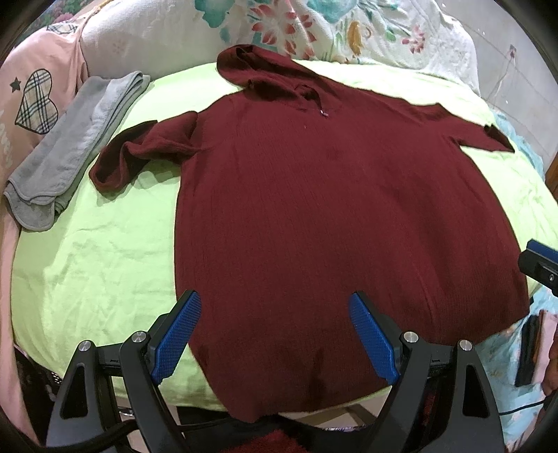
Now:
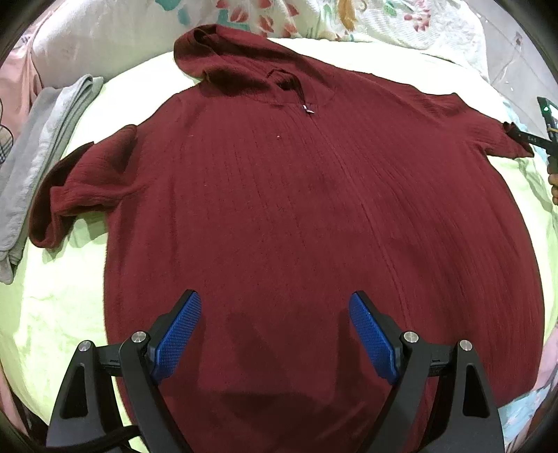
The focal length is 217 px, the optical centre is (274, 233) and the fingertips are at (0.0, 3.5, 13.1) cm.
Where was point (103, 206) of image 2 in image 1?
[180, 154]
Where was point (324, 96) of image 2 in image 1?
[335, 105]
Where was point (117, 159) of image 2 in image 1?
[186, 129]
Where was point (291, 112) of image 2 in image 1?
[312, 114]
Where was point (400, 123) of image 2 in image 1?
[390, 124]
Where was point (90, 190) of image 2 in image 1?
[171, 142]
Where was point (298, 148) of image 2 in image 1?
[318, 140]
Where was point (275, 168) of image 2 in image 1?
[303, 153]
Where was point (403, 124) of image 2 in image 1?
[392, 124]
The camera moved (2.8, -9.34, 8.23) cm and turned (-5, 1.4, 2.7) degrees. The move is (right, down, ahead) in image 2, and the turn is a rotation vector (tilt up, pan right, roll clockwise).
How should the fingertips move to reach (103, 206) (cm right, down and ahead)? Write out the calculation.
In image 1: (180, 154)
Lens distortion: too large to triangulate
Depth by eye: about 16.2 cm
Right of the camera: about -16.9 cm
Down from the camera: about -2.7 cm
Offset = (right, down, depth) - fingertips = (-16.9, -2.7, 16.2) - (0.0, 3.5, 13.1) = (-16.9, -6.2, 3.1) cm
If I closed now, would that point be between the fingertips? no
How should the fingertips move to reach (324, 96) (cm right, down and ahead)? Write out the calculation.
In image 1: (335, 105)
Lens distortion: too large to triangulate
Depth by eye: about 25.3 cm
Right of the camera: about 6.9 cm
Down from the camera: about -19.2 cm
Offset = (right, down, depth) - fingertips = (6.9, -19.2, 25.3) - (0.0, 3.5, 13.1) = (6.9, -22.7, 12.2) cm
If I closed now, would that point be between the fingertips? no
